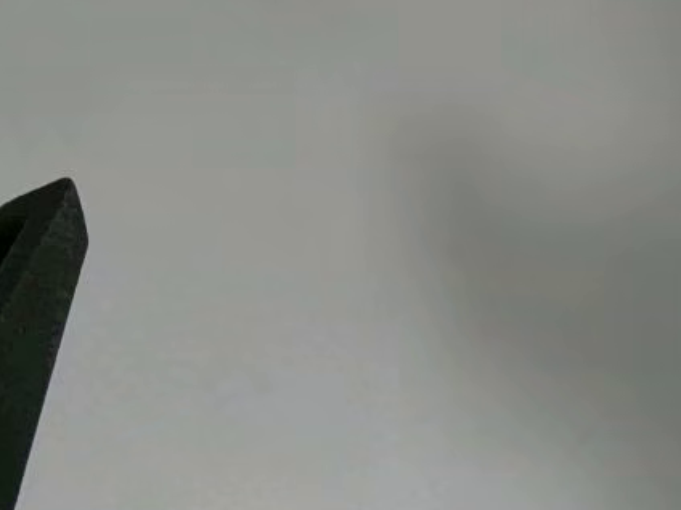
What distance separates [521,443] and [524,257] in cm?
4.5

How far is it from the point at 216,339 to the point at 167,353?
13 millimetres

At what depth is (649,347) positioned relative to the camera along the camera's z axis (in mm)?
248

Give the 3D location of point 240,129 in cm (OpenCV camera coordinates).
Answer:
(-2.6, -3.3, 27.5)

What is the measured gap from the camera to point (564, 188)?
0.841 ft

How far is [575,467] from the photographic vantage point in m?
0.25

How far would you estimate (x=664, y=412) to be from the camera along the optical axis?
0.805 feet

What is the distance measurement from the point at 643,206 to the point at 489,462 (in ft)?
0.24

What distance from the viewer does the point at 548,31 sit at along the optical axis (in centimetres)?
26.2

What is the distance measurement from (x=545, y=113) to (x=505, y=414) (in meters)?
0.08

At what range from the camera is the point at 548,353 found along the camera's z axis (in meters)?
0.25

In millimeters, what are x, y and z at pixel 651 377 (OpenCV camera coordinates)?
(75, 29, 247)

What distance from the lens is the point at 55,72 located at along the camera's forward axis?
0.941 ft

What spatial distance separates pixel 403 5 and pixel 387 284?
7.3 centimetres

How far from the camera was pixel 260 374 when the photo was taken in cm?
26.6

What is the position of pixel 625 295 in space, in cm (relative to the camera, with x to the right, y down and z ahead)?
(7.0, 1.0, 25.1)

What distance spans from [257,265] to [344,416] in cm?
4.4

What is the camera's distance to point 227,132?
275 mm
